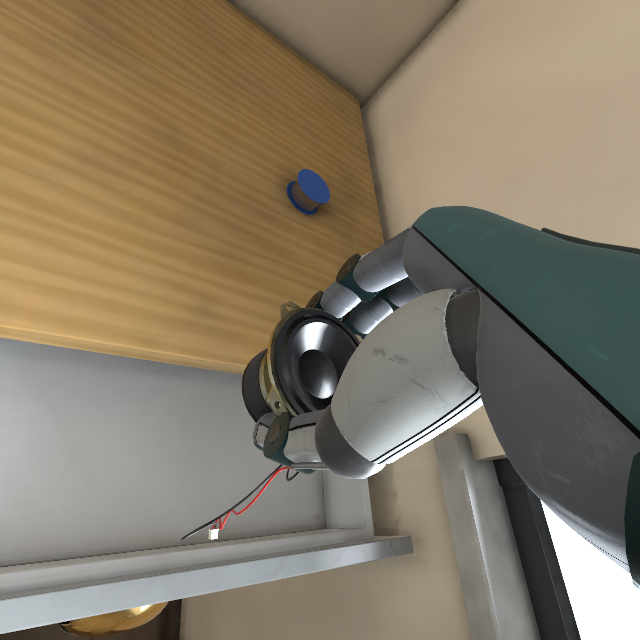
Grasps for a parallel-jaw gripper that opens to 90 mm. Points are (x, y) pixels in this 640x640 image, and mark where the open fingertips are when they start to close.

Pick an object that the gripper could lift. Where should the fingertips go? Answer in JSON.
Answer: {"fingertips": [[285, 174], [324, 215]]}

